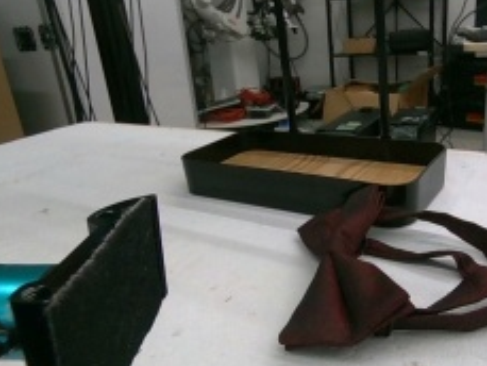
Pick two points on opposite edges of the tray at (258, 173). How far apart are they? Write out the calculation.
Physical size ≈ 19.9 cm
Opposite edges: (183, 167), (442, 180)
Size in the image = √((442 - 183)² + (180 - 167)²) = 259 px
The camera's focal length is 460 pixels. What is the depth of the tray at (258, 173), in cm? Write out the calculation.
Distance = focal length · physical size / size in the image = 460 · 19.9 / 259 = 35.3 cm
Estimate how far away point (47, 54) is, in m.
2.017
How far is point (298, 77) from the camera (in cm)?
352.5
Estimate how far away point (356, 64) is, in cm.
327.0
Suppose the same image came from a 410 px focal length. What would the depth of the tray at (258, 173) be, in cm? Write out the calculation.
Distance = focal length · physical size / size in the image = 410 · 19.9 / 259 = 31.5 cm
